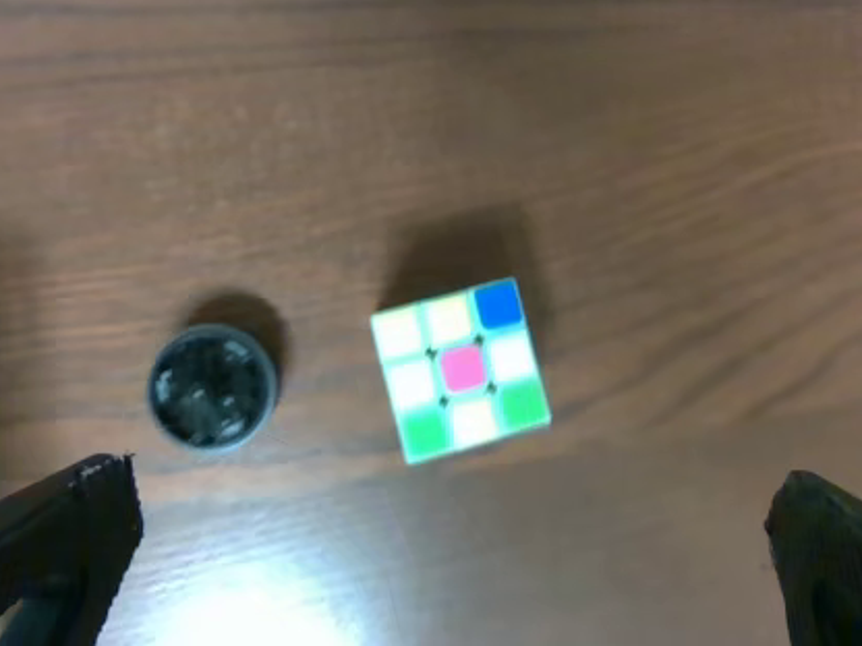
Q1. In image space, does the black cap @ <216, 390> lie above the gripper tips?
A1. yep

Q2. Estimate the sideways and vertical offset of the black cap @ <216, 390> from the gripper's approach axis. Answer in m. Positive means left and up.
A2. 0.095, -0.086

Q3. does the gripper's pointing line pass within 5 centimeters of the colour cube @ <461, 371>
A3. nope

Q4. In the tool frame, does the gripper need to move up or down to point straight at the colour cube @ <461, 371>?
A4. down

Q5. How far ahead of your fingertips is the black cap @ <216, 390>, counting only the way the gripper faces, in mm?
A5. 155

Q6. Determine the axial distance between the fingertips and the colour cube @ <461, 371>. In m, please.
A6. 0.139

